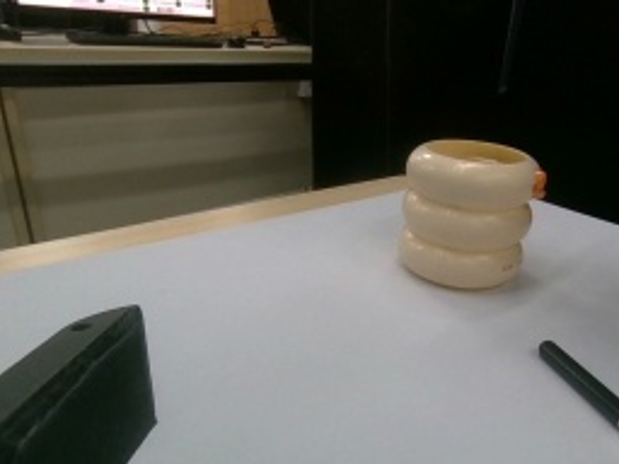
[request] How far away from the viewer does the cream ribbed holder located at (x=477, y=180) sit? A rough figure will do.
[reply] 37 cm.
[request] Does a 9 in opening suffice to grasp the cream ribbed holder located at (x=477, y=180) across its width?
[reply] Yes.
